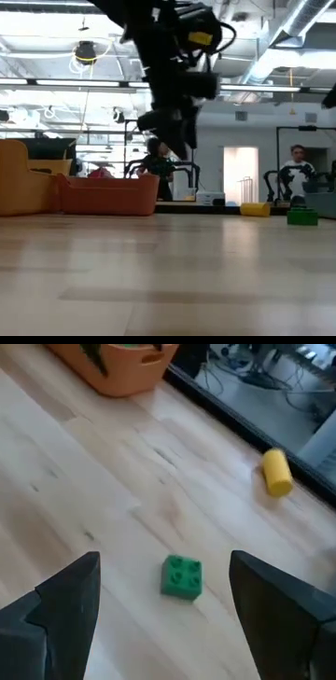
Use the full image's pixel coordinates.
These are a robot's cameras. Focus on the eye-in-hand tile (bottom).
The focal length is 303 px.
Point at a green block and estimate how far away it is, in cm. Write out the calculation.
Position in the image: (182, 576)
Edges: (181, 556), (181, 598)
Apparent size = 598 - 556 = 42 px
Actual size ≈ 3.8 cm
Depth = focal length * actual size / apparent size = 303 * 3.8 / 42 = 27.4 cm
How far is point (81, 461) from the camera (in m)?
0.343
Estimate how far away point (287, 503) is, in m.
0.394
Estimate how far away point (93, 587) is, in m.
0.094
